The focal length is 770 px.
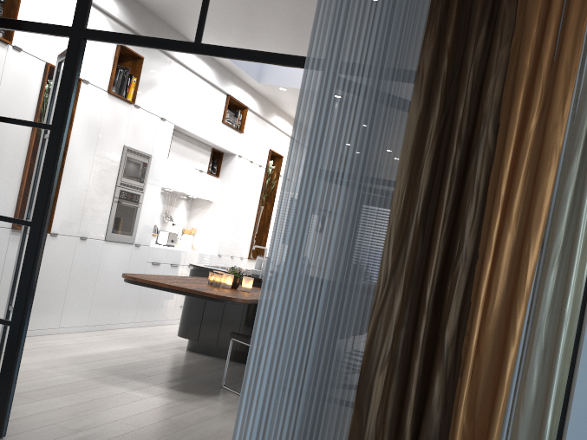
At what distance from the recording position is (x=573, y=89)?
3.05 m

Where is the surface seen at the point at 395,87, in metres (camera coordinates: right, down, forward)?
(0.44, -0.57, 3.33)

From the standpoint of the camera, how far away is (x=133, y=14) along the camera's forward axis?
4.03 m

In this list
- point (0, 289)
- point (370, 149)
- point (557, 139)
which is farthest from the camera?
point (0, 289)

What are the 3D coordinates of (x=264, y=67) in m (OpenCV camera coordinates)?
(-0.39, -2.07, 10.47)

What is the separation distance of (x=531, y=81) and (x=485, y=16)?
0.34 m

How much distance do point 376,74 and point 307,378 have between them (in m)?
1.35

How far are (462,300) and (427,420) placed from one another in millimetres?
506

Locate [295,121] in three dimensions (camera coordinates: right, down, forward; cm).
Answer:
(1, -44, 345)

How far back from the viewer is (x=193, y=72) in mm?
9278

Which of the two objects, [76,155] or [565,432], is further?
[76,155]

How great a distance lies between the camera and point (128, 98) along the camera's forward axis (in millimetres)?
8037

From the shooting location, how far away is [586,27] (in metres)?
3.09

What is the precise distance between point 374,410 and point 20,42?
8.92 ft

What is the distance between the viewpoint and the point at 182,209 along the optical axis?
10.8 metres

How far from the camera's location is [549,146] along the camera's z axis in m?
3.03

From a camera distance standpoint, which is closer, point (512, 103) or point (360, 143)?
point (512, 103)

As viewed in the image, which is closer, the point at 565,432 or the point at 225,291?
the point at 565,432

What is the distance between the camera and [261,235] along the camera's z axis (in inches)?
499

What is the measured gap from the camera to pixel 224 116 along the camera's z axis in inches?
404

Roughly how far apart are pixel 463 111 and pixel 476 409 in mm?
1211

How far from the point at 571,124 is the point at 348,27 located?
1.06 metres

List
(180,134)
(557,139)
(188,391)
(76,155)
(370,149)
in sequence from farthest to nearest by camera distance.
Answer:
(180,134)
(76,155)
(188,391)
(370,149)
(557,139)
